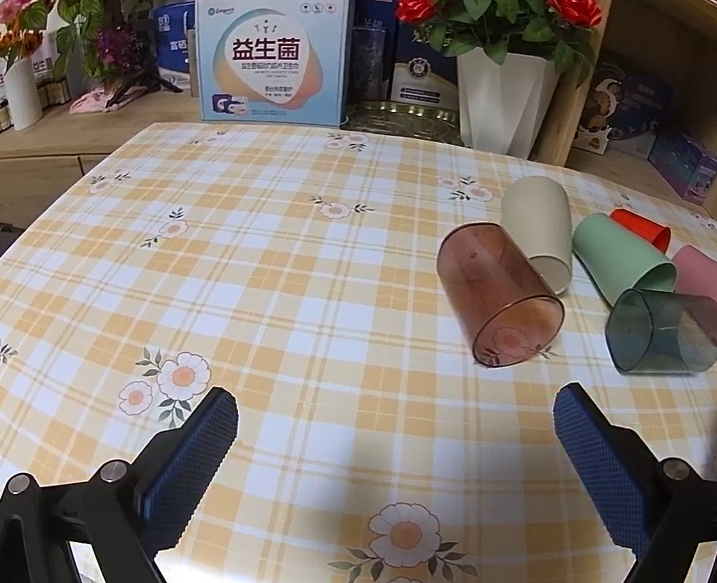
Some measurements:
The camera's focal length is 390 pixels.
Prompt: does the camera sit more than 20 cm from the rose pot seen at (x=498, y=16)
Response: yes

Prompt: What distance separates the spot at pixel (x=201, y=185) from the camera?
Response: 43.0 cm

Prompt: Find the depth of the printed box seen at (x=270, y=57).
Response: 57.1 cm

